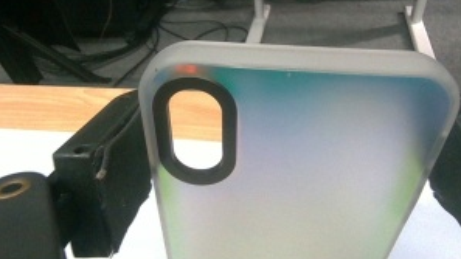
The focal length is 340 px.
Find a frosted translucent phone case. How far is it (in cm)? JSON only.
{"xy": [312, 137], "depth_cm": 7.2}
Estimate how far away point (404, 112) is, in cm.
6.9
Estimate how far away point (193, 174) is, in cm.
7.9
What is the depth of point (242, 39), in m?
1.658
